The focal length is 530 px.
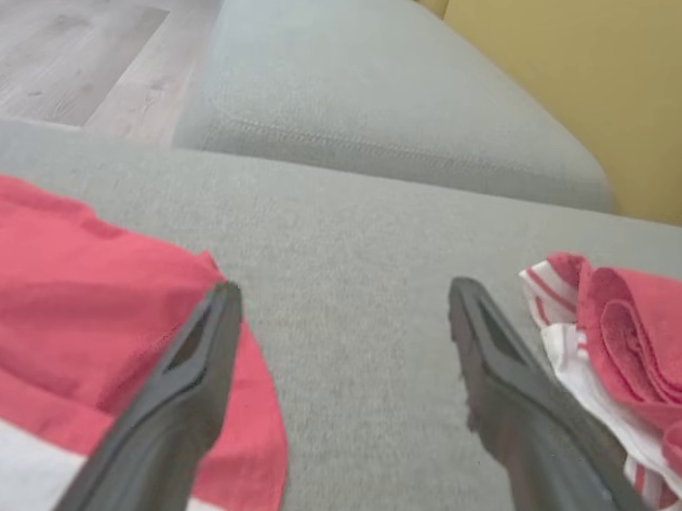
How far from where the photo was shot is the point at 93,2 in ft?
6.600

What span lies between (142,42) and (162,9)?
0.512 metres

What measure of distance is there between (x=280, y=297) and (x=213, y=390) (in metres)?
0.187

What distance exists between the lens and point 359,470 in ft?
0.659

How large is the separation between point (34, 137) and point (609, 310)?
387mm

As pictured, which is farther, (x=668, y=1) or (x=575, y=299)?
(x=668, y=1)

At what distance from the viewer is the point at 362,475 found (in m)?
0.199

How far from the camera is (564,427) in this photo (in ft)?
0.232

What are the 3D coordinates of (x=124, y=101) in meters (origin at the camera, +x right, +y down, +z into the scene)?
(-0.552, -0.396, 1.342)

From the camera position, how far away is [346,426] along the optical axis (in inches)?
8.47

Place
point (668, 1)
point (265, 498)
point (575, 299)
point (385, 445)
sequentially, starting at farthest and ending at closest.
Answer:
point (668, 1) → point (575, 299) → point (385, 445) → point (265, 498)

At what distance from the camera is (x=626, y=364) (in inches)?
9.04

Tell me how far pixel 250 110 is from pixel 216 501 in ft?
1.577

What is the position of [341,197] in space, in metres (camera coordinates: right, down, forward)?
(0.000, -0.043, 0.385)

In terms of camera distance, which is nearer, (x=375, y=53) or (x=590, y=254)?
(x=590, y=254)

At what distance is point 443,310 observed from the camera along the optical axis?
11.30 inches

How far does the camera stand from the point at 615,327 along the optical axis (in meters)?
0.243

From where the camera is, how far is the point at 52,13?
178.0 cm

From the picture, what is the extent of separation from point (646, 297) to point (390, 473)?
140 mm

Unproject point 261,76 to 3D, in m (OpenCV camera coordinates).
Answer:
(-0.097, -0.218, 0.639)

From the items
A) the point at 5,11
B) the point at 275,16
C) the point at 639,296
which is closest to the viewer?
the point at 639,296

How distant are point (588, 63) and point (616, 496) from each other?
3.022ft
